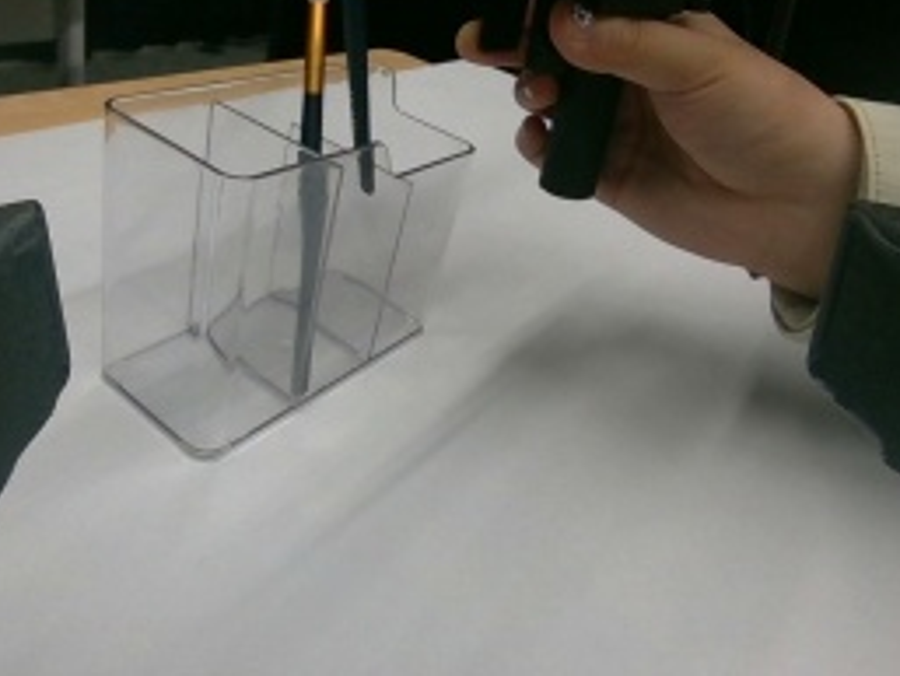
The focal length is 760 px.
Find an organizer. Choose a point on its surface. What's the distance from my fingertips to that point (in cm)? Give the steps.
Where the fingertips would meet: at (419, 223), depth ≈ 10.8 cm
Organizer: at (274, 243), depth ≈ 22.0 cm
Ahead = object depth - fingertip depth = 22.0 - 10.8 = 11.2 cm
Right of the fingertips ≈ -3.7 cm
Down from the fingertips ≈ 0.1 cm
Distance = sqrt(ahead^2 + right^2 + down^2) = sqrt(11.2^2 + (-3.7)^2 + 0.1^2) = 11.8 cm
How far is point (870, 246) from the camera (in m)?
0.08
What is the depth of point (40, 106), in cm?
49.4
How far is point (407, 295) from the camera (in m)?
0.31
